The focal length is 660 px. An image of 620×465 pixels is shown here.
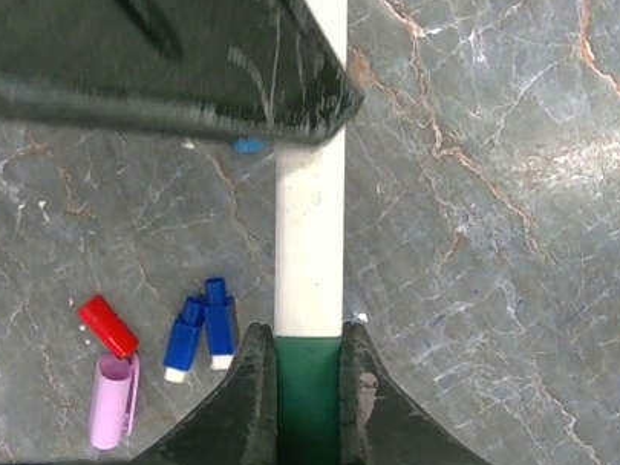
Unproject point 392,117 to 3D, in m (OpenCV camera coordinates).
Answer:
(0.034, -0.047, 0.271)

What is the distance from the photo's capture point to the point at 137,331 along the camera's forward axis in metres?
0.310

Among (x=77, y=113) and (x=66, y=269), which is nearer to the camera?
(x=77, y=113)

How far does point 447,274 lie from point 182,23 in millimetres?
207

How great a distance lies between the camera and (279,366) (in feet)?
0.370

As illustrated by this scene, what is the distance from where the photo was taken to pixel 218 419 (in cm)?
9.1

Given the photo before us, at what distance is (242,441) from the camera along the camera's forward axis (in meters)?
0.083

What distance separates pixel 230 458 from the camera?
0.077 m

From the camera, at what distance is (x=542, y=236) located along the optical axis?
0.277 meters

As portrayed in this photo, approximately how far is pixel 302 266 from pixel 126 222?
0.190m

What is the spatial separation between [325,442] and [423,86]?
20.7 centimetres

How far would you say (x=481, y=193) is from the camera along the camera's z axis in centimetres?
27.5

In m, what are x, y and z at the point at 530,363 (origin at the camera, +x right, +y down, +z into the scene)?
(0.099, 0.059, 0.292)

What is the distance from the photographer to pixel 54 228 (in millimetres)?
301

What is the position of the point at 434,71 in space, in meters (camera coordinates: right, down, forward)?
(0.049, -0.064, 0.264)

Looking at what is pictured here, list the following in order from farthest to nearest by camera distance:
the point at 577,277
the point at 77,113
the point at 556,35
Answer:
the point at 577,277 > the point at 556,35 > the point at 77,113

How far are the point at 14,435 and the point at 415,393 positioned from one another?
20.4cm

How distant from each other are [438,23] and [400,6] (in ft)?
0.053

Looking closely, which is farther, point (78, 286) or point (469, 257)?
point (78, 286)

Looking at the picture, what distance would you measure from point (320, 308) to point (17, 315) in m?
0.239

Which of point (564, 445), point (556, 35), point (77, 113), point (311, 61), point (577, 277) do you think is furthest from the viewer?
point (564, 445)

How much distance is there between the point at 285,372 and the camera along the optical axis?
0.362ft

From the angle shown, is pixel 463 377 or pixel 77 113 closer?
pixel 77 113
